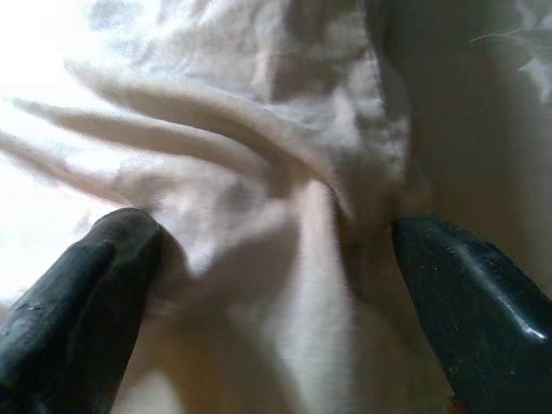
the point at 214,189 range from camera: 0.09 meters
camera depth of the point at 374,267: 0.10 meters
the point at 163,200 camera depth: 0.09 meters
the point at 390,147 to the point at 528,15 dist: 0.17 meters
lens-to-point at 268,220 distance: 0.09 meters
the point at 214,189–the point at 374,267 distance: 0.05 meters
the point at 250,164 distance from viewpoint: 0.09 meters
